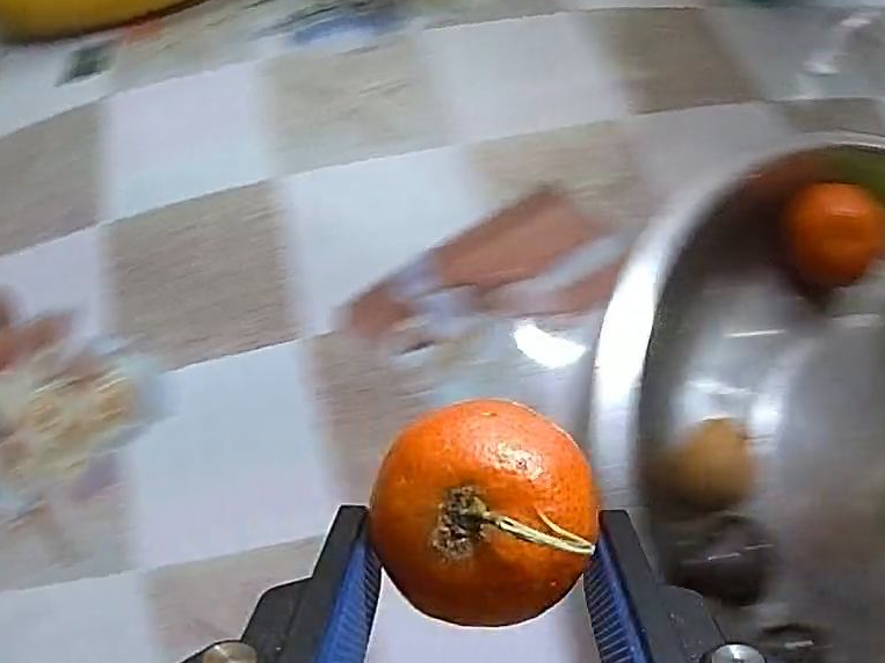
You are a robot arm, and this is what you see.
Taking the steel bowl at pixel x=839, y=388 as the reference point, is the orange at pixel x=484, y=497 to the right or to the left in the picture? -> left
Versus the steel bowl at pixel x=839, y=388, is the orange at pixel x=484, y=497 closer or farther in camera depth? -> closer
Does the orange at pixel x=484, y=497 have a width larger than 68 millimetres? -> no
